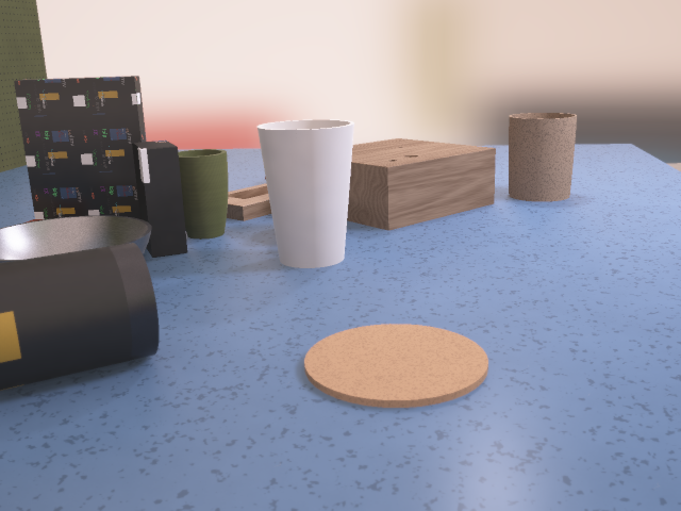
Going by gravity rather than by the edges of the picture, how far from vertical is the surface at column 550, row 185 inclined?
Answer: 3°
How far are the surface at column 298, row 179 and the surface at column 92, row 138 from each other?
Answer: 22.6 cm
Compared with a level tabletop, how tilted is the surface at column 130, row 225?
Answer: 70°
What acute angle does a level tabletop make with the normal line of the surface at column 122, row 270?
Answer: 49°
